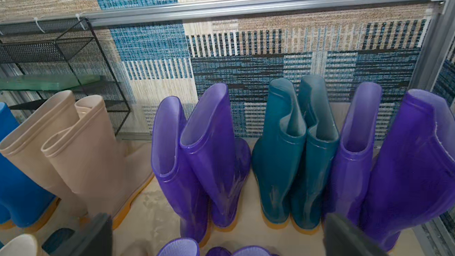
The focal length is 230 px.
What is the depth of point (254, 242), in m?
0.486
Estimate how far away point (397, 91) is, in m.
0.590
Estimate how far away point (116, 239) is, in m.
0.528
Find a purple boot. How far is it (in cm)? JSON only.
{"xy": [429, 167], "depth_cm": 30.5}
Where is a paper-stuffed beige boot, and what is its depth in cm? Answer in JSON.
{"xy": [106, 177], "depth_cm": 49.9}
